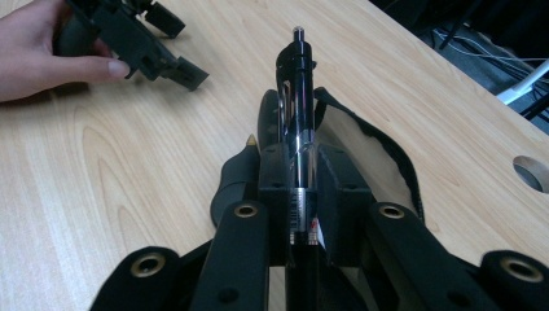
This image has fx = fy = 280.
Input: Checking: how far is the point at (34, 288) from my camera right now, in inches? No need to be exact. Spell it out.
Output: Seven inches
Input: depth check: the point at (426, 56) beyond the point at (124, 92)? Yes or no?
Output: Yes
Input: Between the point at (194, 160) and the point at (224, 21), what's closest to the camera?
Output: The point at (194, 160)
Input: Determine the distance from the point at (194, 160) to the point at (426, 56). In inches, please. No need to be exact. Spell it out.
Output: Fifteen inches
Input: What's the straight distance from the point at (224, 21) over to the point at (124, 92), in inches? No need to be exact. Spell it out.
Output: Seven inches
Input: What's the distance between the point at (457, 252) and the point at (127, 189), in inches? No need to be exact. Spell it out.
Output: Eleven inches
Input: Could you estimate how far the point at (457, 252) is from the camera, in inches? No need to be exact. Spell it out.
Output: Ten inches
